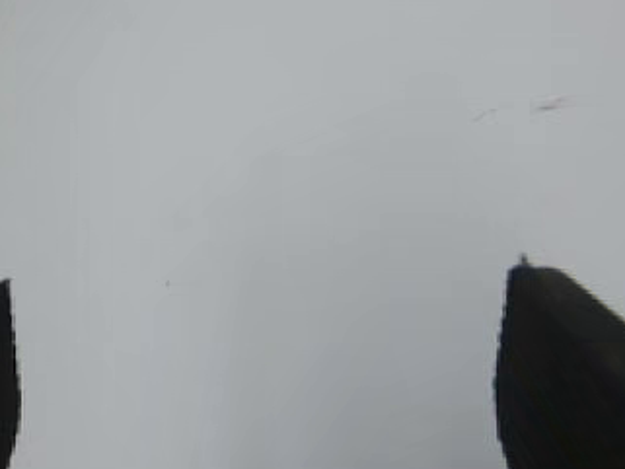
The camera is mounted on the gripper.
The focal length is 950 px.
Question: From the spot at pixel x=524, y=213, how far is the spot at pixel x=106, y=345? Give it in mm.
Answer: 162 millimeters

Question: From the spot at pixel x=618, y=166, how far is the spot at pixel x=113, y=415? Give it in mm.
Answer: 210 millimeters

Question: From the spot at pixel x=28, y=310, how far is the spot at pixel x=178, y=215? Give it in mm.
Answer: 65 millimeters

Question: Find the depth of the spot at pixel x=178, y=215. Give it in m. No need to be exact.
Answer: 0.37 meters

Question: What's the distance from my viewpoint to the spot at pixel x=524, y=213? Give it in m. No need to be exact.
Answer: 0.36 meters

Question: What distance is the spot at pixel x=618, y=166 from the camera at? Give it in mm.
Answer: 374 millimeters

